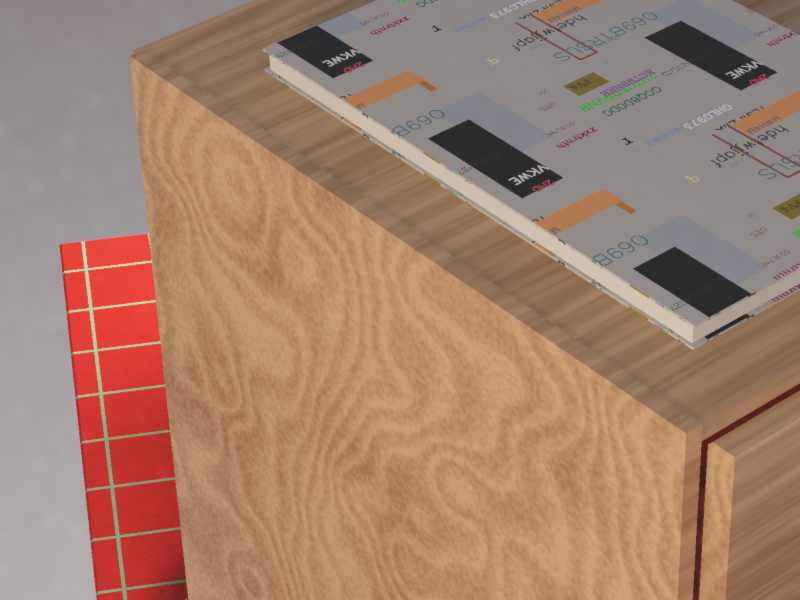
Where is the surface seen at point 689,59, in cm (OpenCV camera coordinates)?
(11.2, -9.3, 96.0)

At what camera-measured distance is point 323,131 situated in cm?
94.5

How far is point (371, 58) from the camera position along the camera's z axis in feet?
3.175

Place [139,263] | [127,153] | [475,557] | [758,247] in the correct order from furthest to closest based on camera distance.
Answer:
[127,153] → [139,263] → [475,557] → [758,247]

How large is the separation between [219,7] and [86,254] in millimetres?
2172

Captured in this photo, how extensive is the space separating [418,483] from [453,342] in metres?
0.084

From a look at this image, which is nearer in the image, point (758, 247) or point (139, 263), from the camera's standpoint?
point (758, 247)

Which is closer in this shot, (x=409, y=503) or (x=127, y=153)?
(x=409, y=503)

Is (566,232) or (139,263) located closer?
(566,232)

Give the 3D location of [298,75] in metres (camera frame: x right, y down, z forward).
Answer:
(-0.040, -0.088, 0.966)

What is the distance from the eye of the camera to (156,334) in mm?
1948

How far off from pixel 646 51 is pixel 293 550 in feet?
0.869

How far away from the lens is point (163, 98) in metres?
0.985

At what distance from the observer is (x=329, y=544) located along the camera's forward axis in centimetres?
102.8

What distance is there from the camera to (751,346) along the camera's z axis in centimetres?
82.9

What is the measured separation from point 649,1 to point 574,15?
0.032 m

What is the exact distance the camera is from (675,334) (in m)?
0.834

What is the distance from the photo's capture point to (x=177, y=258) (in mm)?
1033

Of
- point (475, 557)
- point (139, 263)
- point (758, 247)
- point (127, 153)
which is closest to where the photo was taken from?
point (758, 247)

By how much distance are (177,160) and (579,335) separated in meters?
0.230

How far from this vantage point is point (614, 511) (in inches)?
33.27

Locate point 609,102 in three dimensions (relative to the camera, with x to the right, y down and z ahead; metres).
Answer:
(0.079, -0.075, 0.936)

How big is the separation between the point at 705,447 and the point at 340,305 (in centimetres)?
16.2
